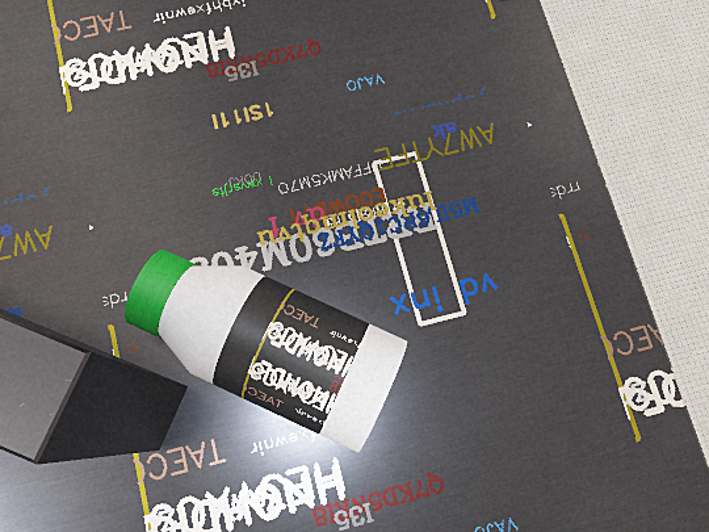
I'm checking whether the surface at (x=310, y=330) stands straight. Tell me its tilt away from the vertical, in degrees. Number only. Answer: 68
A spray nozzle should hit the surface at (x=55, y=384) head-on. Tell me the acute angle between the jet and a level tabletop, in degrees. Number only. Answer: 90
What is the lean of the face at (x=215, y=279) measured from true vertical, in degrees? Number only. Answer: 48
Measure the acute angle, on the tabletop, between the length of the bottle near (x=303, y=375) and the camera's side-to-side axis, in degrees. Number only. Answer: 24
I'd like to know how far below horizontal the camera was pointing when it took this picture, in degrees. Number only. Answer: 76
